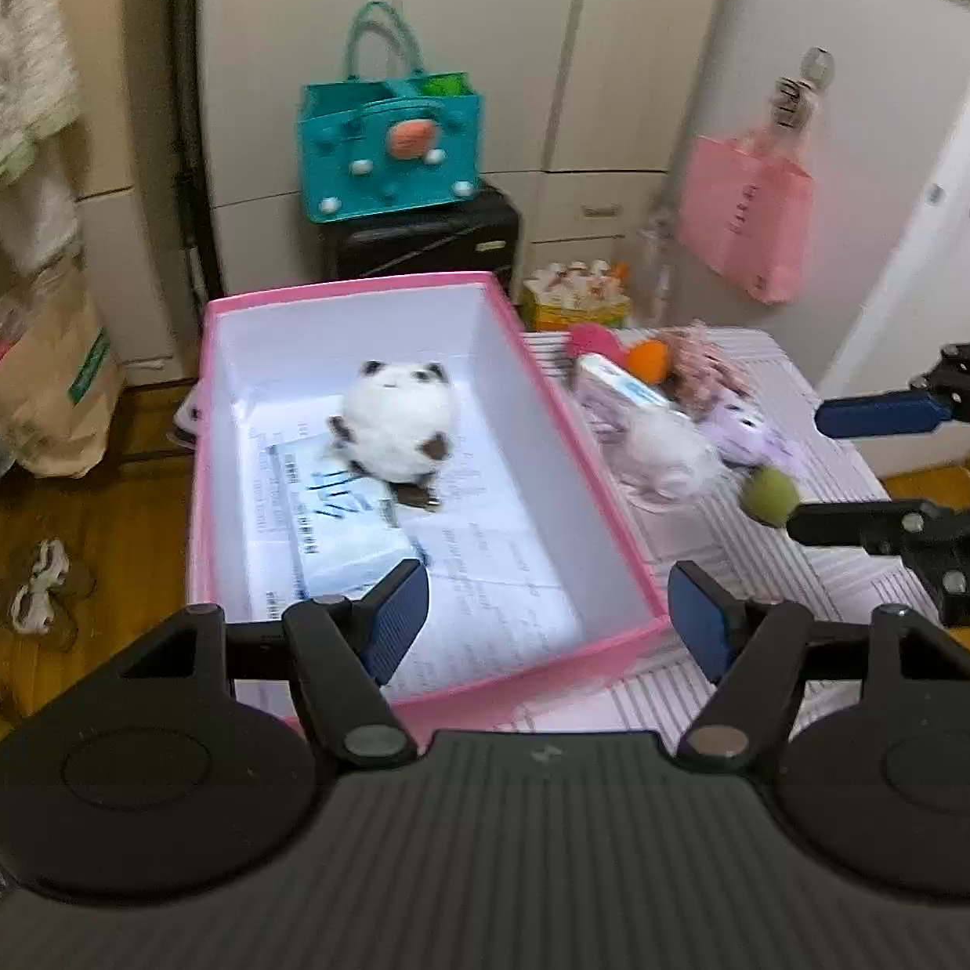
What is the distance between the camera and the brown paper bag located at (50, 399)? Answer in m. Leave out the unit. 0.726
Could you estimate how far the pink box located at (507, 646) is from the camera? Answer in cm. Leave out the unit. 33.0
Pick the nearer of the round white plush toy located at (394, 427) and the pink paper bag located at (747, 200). round white plush toy
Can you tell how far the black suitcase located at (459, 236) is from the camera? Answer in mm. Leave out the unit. 932
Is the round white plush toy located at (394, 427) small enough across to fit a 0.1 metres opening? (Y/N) Y.
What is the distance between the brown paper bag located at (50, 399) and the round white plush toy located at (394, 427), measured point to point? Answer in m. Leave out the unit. 0.843
